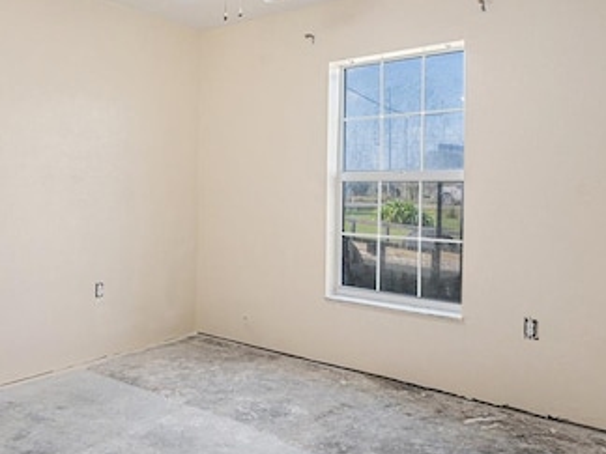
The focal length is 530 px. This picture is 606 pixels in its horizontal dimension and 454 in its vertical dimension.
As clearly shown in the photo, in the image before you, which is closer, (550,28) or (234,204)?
(550,28)

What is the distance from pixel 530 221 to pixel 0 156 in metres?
3.36

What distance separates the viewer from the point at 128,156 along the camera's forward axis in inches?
164

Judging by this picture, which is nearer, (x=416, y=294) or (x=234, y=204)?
(x=416, y=294)

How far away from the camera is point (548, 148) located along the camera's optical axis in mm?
3085

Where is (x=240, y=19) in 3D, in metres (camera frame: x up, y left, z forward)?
(1.75, 0.53, 4.27)

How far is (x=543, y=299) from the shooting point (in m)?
3.16

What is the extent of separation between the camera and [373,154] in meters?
3.94

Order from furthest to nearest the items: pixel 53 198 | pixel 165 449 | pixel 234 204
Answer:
pixel 234 204 > pixel 53 198 > pixel 165 449

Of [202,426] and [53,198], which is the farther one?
[53,198]

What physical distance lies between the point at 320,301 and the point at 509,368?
139 cm

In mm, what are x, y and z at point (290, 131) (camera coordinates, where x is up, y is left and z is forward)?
(771, 103, 4149)

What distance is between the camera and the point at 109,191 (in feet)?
13.3

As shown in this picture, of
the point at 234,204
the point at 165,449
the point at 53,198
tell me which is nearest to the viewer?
the point at 165,449

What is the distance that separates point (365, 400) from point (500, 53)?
2.30m

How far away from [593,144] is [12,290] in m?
3.69

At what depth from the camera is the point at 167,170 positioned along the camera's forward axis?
4.48 metres

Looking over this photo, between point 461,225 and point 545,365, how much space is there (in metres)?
0.95

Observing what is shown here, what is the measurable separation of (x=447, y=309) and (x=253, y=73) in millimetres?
2404

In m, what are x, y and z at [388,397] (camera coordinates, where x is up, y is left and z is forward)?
(-1.05, -0.53, 3.43)

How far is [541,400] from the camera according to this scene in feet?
10.5

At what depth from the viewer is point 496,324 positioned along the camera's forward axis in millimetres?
3316

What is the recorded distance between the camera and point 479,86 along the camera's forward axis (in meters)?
3.30
